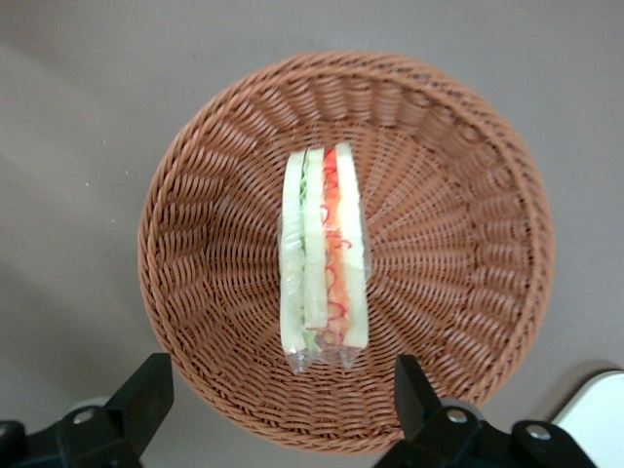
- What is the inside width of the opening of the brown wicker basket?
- 27.1 cm
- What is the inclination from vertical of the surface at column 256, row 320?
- 80°
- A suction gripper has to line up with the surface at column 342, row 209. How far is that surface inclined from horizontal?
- 38°
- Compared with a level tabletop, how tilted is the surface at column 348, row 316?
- 28°
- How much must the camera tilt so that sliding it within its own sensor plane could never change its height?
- 9°
